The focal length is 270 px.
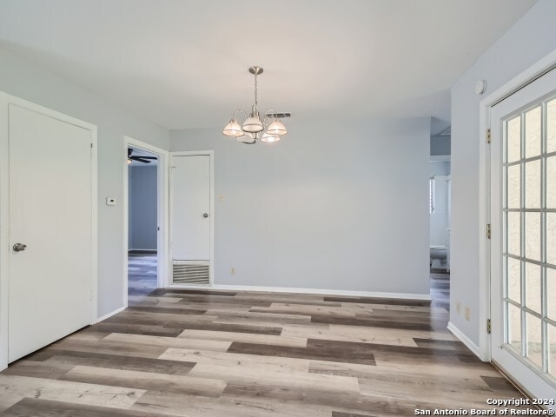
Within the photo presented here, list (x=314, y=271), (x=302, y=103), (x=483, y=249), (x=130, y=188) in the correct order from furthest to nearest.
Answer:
(x=130, y=188)
(x=314, y=271)
(x=302, y=103)
(x=483, y=249)

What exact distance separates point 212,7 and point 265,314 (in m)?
3.02

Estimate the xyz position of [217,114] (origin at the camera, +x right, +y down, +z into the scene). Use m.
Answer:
(-0.84, -1.31, 3.71)

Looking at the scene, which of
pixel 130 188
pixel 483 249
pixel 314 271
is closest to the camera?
pixel 483 249

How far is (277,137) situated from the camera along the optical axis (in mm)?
2561

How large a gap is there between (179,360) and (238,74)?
2.64 meters

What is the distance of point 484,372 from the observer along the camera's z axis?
2.07 meters

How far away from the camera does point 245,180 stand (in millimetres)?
4238

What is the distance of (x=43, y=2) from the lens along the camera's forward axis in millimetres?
1667

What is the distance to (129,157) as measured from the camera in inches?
230

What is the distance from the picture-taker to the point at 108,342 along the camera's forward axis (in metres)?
2.58

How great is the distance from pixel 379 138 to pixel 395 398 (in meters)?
3.18

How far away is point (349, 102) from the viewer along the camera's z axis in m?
3.26

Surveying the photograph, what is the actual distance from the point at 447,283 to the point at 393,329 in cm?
248

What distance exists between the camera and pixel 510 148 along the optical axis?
201 centimetres

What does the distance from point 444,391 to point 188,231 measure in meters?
3.77

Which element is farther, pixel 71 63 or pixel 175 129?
pixel 175 129

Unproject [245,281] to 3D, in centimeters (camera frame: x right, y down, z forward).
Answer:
(-52, 117, 424)

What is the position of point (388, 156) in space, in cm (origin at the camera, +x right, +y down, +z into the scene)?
(160, -75, 387)

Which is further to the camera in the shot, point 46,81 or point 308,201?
point 308,201

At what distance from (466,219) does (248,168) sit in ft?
9.52

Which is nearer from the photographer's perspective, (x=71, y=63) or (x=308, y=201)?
(x=71, y=63)

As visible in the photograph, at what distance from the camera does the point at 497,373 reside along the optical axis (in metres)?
2.06
